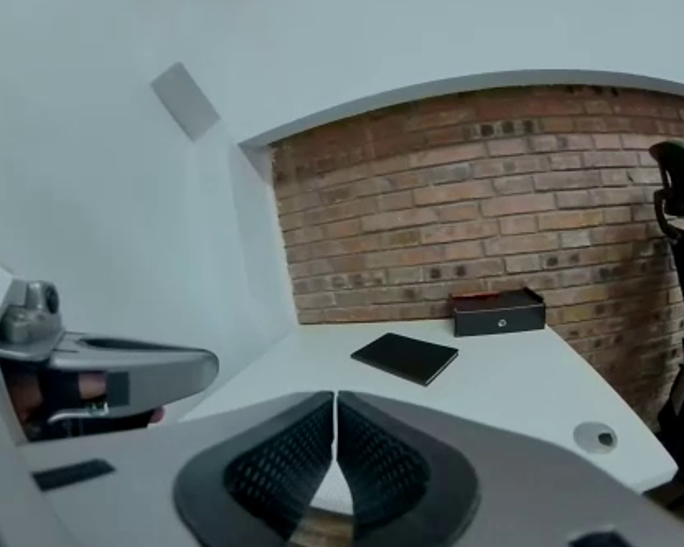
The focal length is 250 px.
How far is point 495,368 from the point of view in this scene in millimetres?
448

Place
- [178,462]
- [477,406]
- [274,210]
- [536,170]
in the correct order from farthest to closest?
[274,210]
[536,170]
[477,406]
[178,462]

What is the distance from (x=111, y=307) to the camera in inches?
18.12

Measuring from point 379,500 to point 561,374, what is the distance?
1.689ft

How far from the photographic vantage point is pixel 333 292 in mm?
866

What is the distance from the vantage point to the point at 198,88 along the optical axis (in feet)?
1.88

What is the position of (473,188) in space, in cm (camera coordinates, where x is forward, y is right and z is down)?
(67.4, 39.3, -25.3)

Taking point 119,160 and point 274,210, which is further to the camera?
point 274,210

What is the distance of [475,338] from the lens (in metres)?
0.58

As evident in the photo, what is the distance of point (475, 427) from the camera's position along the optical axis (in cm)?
6.6

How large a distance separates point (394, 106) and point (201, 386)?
0.86 meters

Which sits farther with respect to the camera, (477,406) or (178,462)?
(477,406)

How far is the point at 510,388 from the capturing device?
14.96 inches

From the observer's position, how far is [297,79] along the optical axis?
0.63 meters

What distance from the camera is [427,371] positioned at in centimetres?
48.4

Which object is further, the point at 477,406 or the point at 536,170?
the point at 536,170

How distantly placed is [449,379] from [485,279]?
0.39m

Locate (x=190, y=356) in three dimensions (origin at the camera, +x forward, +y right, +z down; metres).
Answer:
(0.142, -0.098, 0.054)

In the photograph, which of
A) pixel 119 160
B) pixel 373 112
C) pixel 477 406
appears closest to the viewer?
pixel 477 406

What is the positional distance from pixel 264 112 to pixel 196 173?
297 millimetres

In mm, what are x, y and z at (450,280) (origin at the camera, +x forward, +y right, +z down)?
(737, 337, 23)

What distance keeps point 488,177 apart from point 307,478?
2.678 feet

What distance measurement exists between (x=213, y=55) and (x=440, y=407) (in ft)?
3.74
